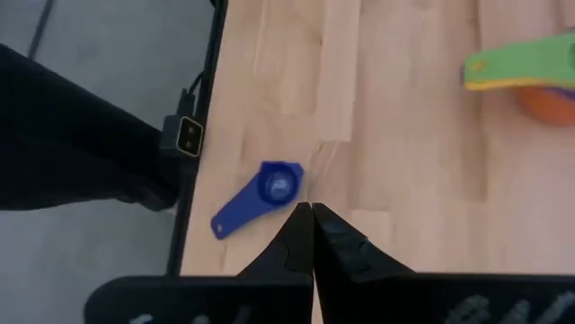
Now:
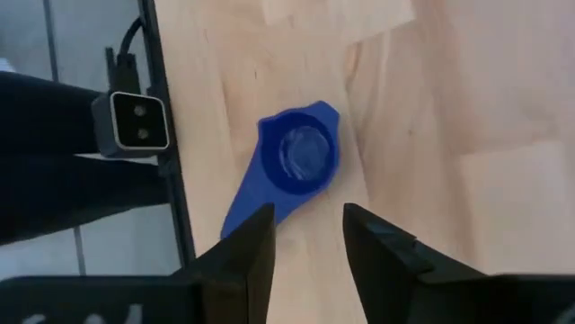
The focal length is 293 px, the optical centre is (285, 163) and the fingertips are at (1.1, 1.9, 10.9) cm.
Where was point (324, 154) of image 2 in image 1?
[290, 189]
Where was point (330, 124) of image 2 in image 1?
[298, 175]
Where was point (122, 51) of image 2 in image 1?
[189, 92]
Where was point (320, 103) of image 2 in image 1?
[297, 164]
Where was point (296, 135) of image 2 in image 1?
[279, 175]
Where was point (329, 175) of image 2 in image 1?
[290, 200]
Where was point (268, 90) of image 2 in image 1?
[270, 147]
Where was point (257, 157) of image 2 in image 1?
[255, 180]
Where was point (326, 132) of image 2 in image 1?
[295, 179]
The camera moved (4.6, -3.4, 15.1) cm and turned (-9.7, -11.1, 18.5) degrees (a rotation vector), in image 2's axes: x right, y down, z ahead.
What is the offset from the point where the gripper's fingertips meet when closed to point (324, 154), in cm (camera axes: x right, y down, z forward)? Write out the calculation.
Match in image 1: (290, 189)
Lens distortion: small
Corrected for the turn = (290, 189) rotated by (9.7, 11.1, -18.5) degrees = (347, 128)
Parallax in y = 128 - 154 = -26 px
Pixels from centre = 128 - 163 = -35 px
Depth = (focal length × move down - pixels from centre × move ahead) / parallax = (293 × (-3.4) - (-35) × 15.1) / (-26) = (-996.2 - (-528.5)) / (-26) = -467.7 / (-26) = 18.0 cm
Right of the camera = (x - centre x) × depth / focal length = (324 - 285) × 18.0 / 293 = 2.4 cm
Down from the camera = (y - centre y) × depth / focal length = (154 - 163) × 18.0 / 293 = -0.6 cm
Offset = (right, down, depth) - fingertips = (2.4, -0.6, 18.0) - (1.1, 1.9, 10.9) = (1.3, -2.5, 7.1) cm
Between the fingers? no
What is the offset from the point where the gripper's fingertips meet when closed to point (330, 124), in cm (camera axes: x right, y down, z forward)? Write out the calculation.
Match in image 1: (298, 175)
Lens distortion: small
Corrected for the turn = (298, 175) rotated by (9.7, 11.1, -18.5) degrees = (351, 111)
Parallax in x = 351 - 330 = 21 px
Pixels from centre = 351 - 285 = 66 px
Depth = (focal length × move right - pixels from centre × move ahead) / parallax = (293 × 4.6 - 66 × 15.1) / 21 = (1347.8 - 996.6) / 21 = 351.2 / 21 = 16.7 cm
Right of the camera = (x - centre x) × depth / focal length = (330 - 285) × 16.7 / 293 = 2.6 cm
Down from the camera = (y - centre y) × depth / focal length = (124 - 163) × 16.7 / 293 = -2.2 cm
Offset = (right, down, depth) - fingertips = (2.6, -2.2, 16.7) - (1.1, 1.9, 10.9) = (1.5, -4.1, 5.8) cm
Between the fingers? no
